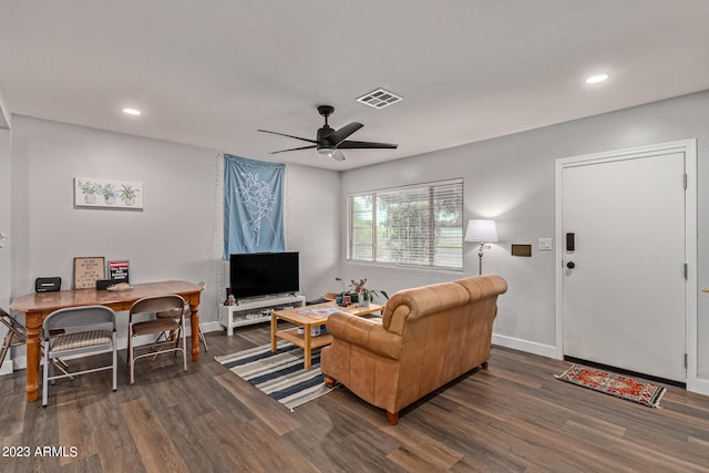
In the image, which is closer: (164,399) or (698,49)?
(698,49)

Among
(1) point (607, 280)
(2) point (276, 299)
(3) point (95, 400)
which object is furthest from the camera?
(2) point (276, 299)

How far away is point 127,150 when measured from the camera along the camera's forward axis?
13.9ft

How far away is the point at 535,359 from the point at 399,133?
3018 mm

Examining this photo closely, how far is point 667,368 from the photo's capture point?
315 cm

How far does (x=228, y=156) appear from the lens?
504 cm

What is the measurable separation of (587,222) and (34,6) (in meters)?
4.66

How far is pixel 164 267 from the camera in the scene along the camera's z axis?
4488 mm

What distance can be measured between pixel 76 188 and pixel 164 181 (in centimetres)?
92

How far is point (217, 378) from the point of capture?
3.32 m

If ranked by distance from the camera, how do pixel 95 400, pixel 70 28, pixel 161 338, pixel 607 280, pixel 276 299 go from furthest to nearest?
1. pixel 276 299
2. pixel 161 338
3. pixel 607 280
4. pixel 95 400
5. pixel 70 28

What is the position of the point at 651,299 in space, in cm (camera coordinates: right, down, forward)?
(281, 60, 322)

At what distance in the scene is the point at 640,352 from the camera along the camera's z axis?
129 inches

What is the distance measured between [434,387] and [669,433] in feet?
5.32

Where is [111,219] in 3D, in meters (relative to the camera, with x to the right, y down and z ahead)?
(-2.94, -0.20, 4.12)

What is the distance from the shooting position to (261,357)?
151 inches

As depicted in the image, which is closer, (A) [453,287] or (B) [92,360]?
(A) [453,287]

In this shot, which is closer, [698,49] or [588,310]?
[698,49]

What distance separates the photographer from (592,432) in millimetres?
2430

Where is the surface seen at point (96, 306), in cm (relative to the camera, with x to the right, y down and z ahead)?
(-219, 59, 290)

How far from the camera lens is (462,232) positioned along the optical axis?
15.4 ft

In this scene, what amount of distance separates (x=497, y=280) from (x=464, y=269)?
130 cm

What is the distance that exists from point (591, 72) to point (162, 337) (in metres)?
5.35
